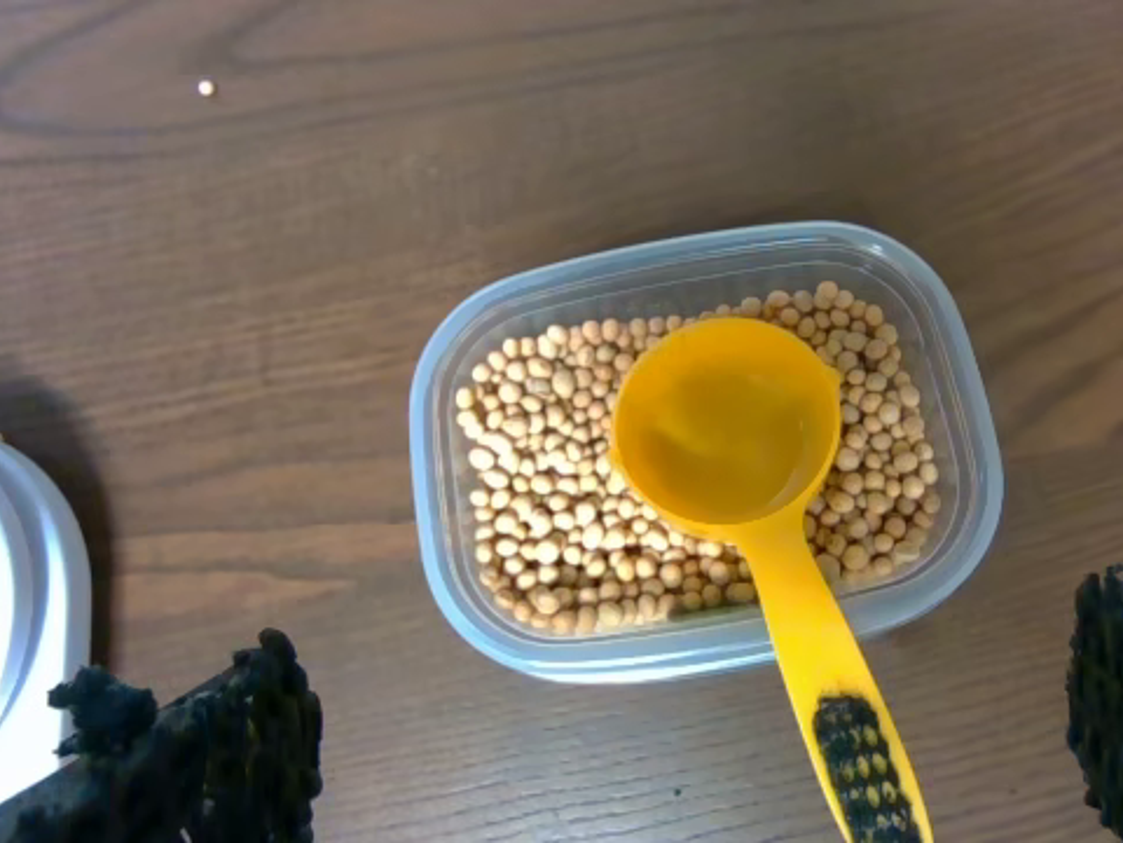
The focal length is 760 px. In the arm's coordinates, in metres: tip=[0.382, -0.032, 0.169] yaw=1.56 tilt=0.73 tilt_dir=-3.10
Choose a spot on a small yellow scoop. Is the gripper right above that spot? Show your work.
Small yellow scoop: pixel (726, 432)
Where the gripper would land: (685, 672)
Gap right in the image ≈ 0.012 m
Gap up in the image ≈ 0.070 m
Image right, in the arm's axes = (cos(yaw), sin(yaw)) = (cos(1.56), sin(1.56)) = (0.011, 1.000)
Image up, in the arm's axes = (-sin(yaw), cos(yaw)) = (-1.000, 0.011)
Move = gap right * image right + gap up * image up = 0.012 * (0.011, 1.000) + 0.070 * (-1.000, 0.011) = (-0.070, 0.013) m
New position = tip + move = (0.382, -0.032) + (-0.070, 0.013) = (0.312, -0.019) m
Length of the move = sqrt((-0.070)^2 + 0.013^2) = 0.071 m
Lined up (within 0.02 m)? 0.071 >= 0.02, so no
